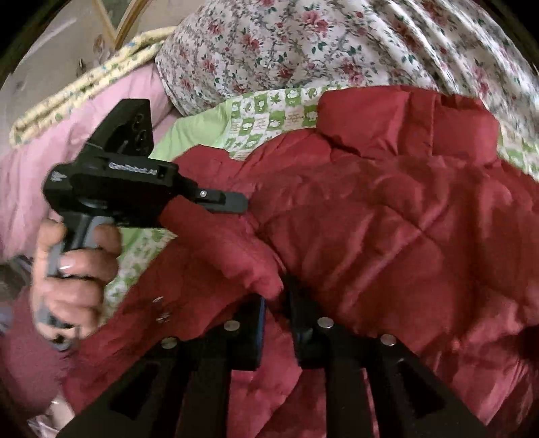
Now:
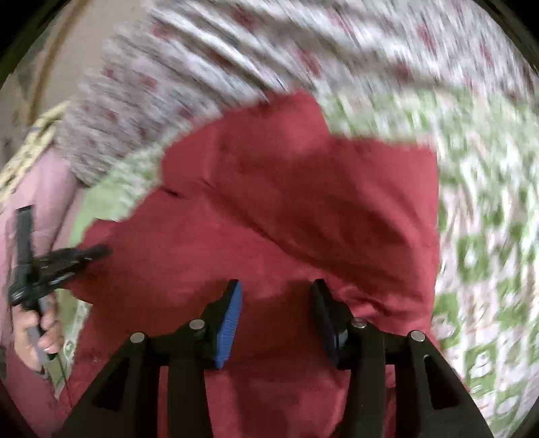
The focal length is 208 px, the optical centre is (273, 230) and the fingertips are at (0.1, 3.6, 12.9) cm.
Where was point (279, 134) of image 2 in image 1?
[474, 135]
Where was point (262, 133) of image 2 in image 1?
[459, 125]
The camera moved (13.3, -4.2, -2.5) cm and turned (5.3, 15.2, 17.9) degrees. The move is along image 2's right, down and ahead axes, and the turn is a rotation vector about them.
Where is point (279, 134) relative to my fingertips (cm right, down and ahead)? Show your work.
Same point in image 1: (474, 135)
Lens distortion: too large to triangulate
Depth by eye ≈ 21.1 cm
Right of the camera ≈ 0.6 cm
Down from the camera ≈ -10.5 cm
Offset = (right, down, depth) − fingertips = (0.6, -10.5, 21.1) − (0.1, 3.6, 12.9) = (0.5, -14.1, 8.2) cm
Between the fingers? no
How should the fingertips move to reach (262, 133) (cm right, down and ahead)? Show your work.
Same point in image 1: (459, 125)
Lens distortion: too large to triangulate
Depth by eye ≈ 21.8 cm
Right of the camera ≈ -1.3 cm
Down from the camera ≈ -11.0 cm
Offset = (right, down, depth) − fingertips = (-1.3, -11.0, 21.8) − (0.1, 3.6, 12.9) = (-1.4, -14.6, 8.9) cm
Between the fingers? no
